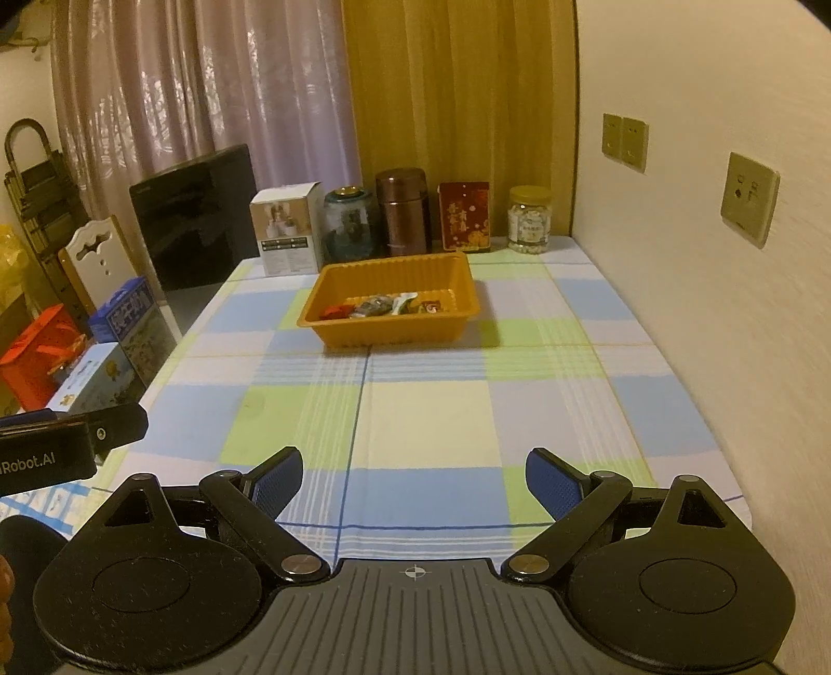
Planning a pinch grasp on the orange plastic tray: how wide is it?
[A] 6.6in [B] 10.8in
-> B
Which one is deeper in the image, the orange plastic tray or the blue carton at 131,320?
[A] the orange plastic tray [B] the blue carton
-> B
